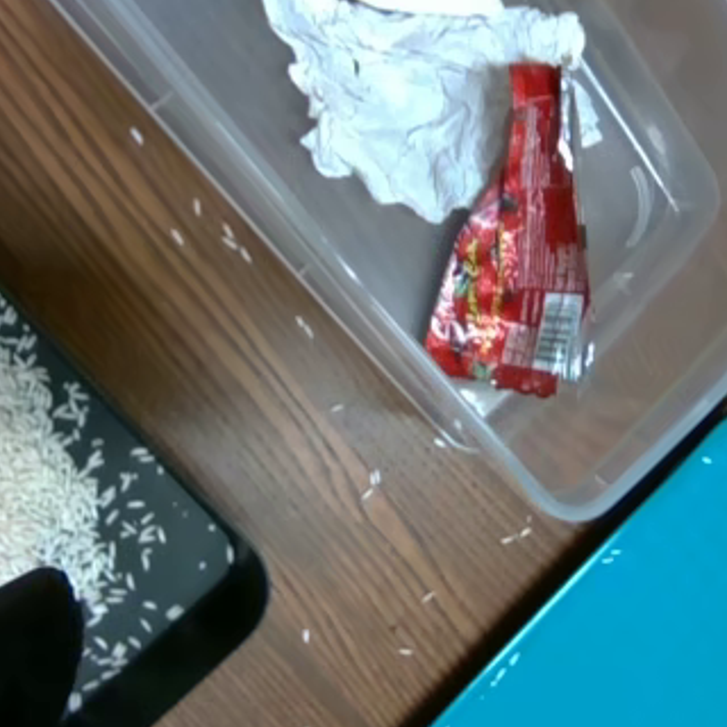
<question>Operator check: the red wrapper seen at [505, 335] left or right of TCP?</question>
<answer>Right</answer>
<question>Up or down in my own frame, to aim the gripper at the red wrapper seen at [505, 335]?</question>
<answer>Down</answer>
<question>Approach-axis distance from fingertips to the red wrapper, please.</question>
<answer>21.4 centimeters</answer>
